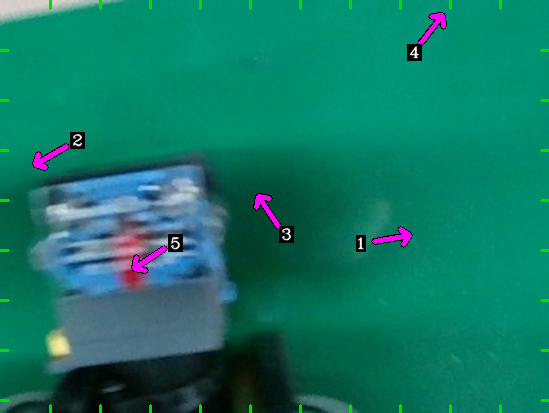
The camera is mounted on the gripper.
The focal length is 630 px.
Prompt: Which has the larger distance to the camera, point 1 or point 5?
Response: point 1

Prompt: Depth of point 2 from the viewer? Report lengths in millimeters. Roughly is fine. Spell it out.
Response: one hundred forty-three millimetres

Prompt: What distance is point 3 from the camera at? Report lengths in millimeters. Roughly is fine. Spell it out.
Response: one hundred forty-six millimetres

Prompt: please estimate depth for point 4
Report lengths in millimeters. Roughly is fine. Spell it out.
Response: one hundred thirty-nine millimetres

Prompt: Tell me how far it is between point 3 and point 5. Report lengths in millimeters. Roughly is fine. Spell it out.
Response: thirty-six millimetres

